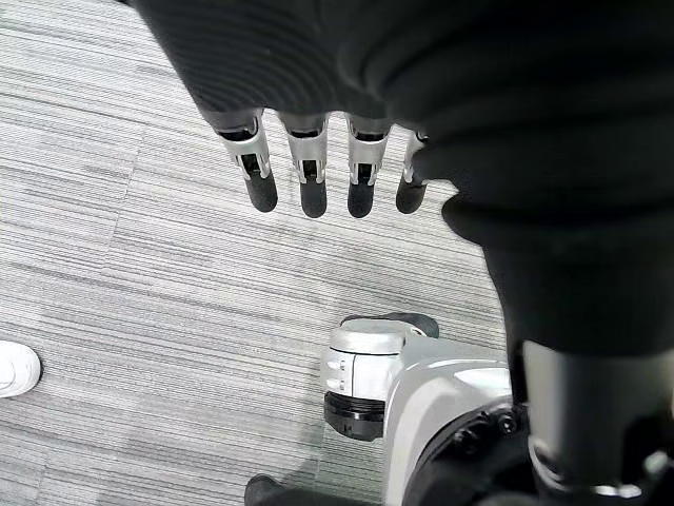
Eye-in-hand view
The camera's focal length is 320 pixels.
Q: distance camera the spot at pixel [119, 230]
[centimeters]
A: 60.8 cm.
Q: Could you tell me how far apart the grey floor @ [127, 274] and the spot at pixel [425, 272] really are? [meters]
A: 0.574 m.
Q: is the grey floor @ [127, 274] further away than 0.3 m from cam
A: Yep.
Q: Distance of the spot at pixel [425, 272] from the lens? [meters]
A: 0.639 m.
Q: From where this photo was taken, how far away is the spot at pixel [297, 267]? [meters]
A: 0.623 m.
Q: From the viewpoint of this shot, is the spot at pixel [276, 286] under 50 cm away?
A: Nope.
